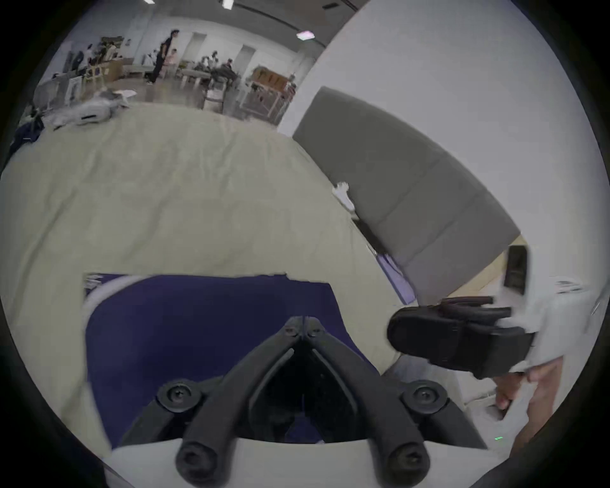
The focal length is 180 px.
How far away from the viewer does point (390, 128) sit? Use a full sentence.
The distance from the camera to point (390, 128) is 51.4 cm.

Range to point (329, 228)? Use a full sentence.
The image puts point (329, 228) at a depth of 46.5 cm.

Please report the distance between the lens and point (216, 106). Use a full sentence.
As far as I can tell, point (216, 106) is 205.0 cm from the camera.

Which is nearer in depth, point (252, 137) or point (346, 313)? Use a full sentence.
Between point (252, 137) and point (346, 313), the one more in the foreground is point (346, 313).

What's the camera depth reading for point (450, 189)? Use a full sentence.
The range from the camera to point (450, 189) is 39.1 cm.

Please tell me the depth of point (339, 121) as seen from the camera. Use a full sentence.
As far as I can tell, point (339, 121) is 69.0 cm from the camera.

